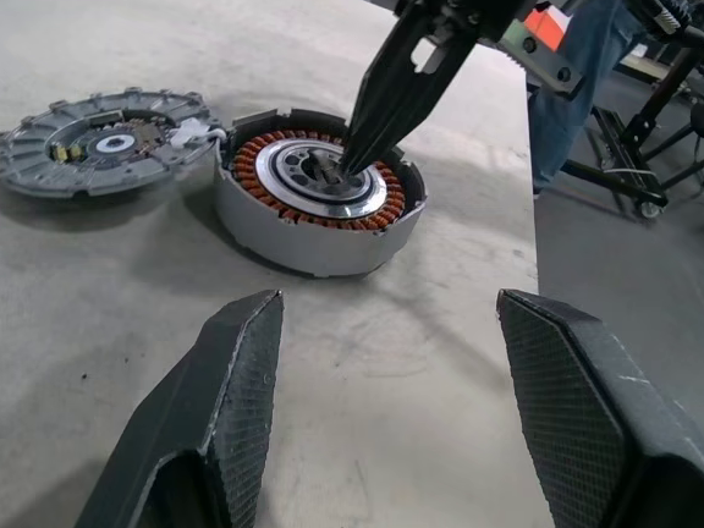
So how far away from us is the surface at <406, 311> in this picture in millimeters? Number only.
190
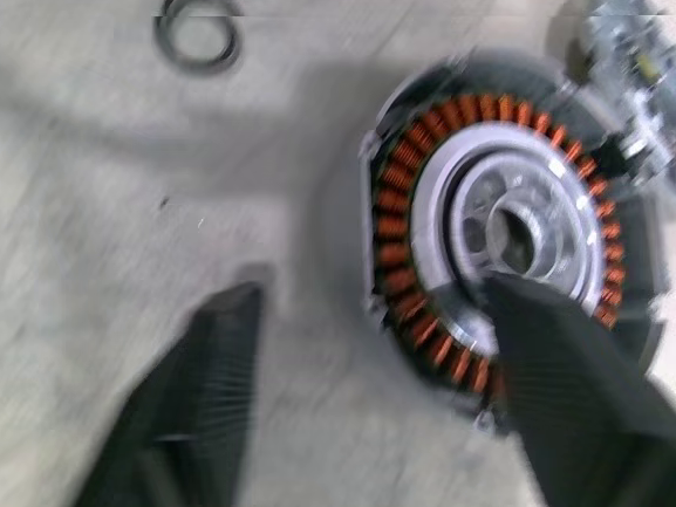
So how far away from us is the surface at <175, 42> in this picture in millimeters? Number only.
114
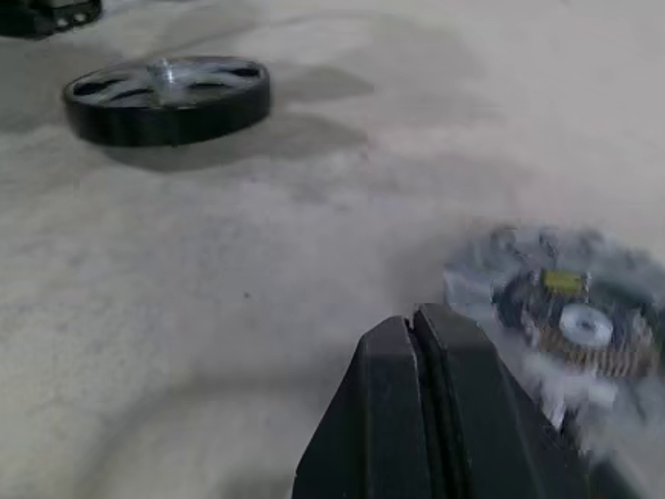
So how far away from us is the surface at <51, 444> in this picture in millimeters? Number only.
174
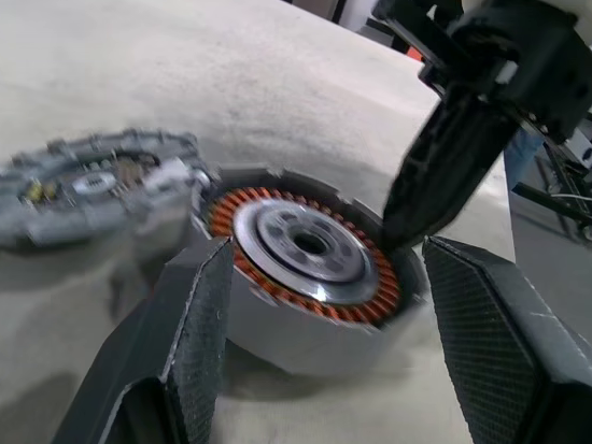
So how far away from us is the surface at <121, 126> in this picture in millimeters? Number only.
234
